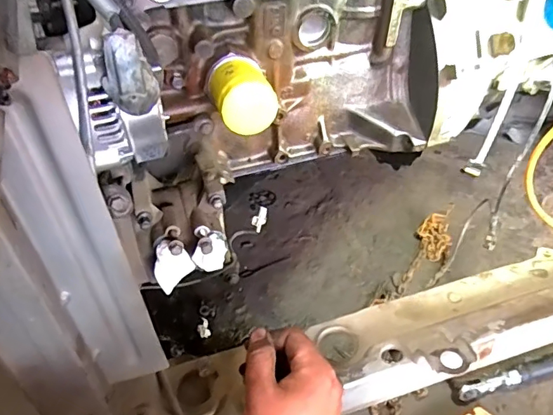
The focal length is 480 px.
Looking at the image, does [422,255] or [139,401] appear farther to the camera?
[422,255]

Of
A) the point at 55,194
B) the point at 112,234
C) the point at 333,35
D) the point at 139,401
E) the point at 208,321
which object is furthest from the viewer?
the point at 208,321

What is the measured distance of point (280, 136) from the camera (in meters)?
0.676

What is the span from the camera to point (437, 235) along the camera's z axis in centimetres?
124.8

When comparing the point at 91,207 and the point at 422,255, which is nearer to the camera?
the point at 91,207

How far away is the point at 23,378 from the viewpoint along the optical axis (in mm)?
387

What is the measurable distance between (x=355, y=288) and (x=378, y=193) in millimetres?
341

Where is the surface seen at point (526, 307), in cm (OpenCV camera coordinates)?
(28.1, 11.3, 54.3)

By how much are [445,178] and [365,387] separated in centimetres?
106.6

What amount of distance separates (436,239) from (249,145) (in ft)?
2.456

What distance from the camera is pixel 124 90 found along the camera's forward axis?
0.366 meters

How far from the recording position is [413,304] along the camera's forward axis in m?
0.575

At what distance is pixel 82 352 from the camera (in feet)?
1.329

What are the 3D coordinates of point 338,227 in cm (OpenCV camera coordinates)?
(17.2, 5.6, 133.6)

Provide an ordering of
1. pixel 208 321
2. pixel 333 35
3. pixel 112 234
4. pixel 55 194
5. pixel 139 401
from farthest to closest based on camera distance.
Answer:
pixel 208 321 → pixel 333 35 → pixel 139 401 → pixel 112 234 → pixel 55 194

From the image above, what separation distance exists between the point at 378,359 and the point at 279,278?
74.8 centimetres

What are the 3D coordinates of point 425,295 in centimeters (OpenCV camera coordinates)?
(18.0, 10.6, 58.4)

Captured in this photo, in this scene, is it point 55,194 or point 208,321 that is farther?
point 208,321

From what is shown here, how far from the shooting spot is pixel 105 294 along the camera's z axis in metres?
0.396

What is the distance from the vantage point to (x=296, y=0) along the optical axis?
1.785ft

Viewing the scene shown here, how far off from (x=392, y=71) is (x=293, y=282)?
690 millimetres

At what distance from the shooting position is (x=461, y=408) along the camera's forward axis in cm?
96.3

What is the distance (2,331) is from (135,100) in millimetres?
195
